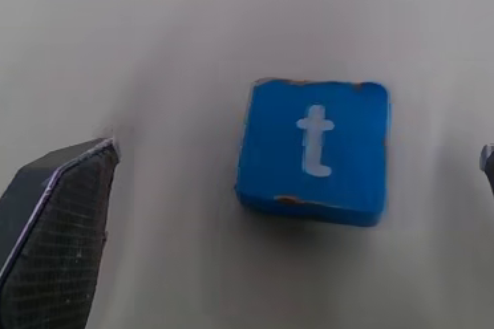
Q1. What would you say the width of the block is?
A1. 0.029 m

